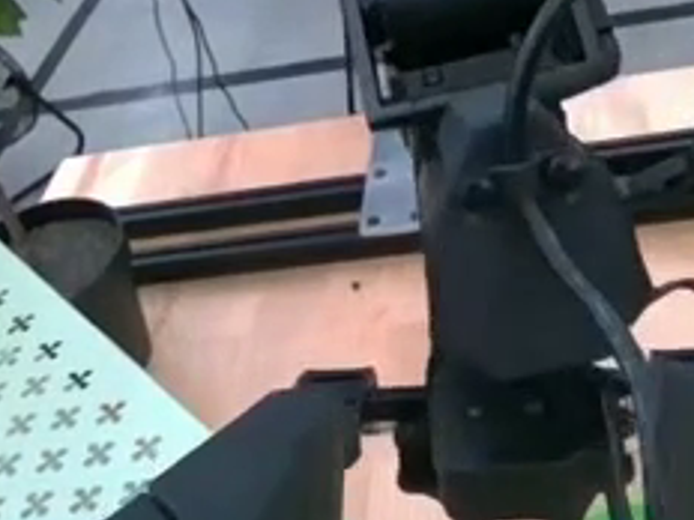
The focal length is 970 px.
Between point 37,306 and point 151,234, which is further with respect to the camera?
point 151,234

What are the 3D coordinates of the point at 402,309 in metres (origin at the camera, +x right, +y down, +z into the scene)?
(0.038, 0.033, 0.652)

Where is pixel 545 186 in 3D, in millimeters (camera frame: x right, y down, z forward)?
(55, -20, 266)

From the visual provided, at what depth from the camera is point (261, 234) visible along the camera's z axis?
72.8 cm

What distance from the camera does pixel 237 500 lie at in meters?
0.07

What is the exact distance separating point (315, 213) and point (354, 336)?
0.414 ft

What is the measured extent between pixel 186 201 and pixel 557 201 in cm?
53.0

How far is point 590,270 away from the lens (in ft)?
0.88

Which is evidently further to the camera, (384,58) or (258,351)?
(258,351)

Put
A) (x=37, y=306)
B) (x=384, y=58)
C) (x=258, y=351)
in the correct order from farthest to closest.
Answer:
(x=258, y=351)
(x=384, y=58)
(x=37, y=306)

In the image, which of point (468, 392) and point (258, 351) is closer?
point (468, 392)

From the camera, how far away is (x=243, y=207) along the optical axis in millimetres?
743

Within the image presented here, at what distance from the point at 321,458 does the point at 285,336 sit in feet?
1.89

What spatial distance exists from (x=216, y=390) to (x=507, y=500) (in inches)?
13.82

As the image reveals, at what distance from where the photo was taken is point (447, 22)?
312mm

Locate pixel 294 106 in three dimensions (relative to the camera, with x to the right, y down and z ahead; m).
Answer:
(-0.116, -0.352, 2.211)

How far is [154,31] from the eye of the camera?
2.69 meters

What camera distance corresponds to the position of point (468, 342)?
0.28 metres

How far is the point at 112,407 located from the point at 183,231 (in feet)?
1.77

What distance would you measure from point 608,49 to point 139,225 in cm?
51.5

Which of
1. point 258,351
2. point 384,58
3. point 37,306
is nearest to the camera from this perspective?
point 37,306

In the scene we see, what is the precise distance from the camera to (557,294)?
0.27 metres

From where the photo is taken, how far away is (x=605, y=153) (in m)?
0.69
